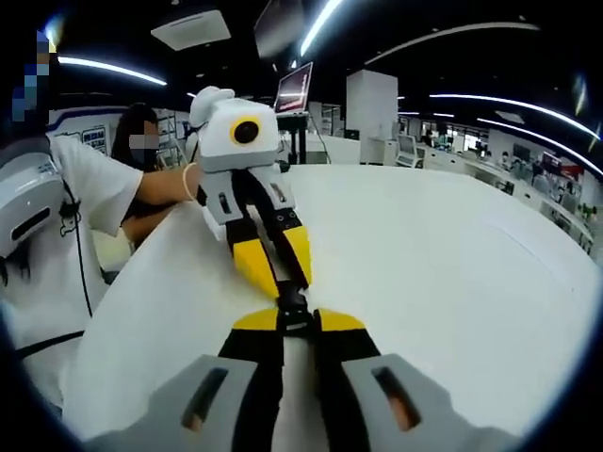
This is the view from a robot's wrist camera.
Out of point [431, 262] and point [306, 118], which is closer in?
point [431, 262]
Now find how far point [263, 228] is from point [276, 301]. (Unit: millimetres) Number only.
120
Which has more distance from the camera: point [376, 83] or point [263, 228]?
point [376, 83]
Distance, point [314, 187] to point [306, 118], in millimetres? Number only.
559
Is point [276, 301] set back farther from the camera than point [314, 187]? (Y/N)
N.
